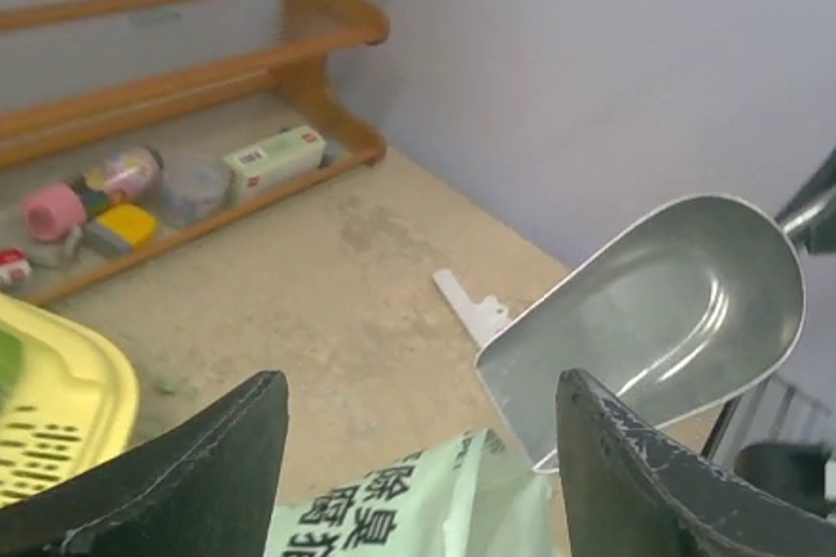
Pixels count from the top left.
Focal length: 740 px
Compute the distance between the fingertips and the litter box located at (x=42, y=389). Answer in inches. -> 15.2 inches
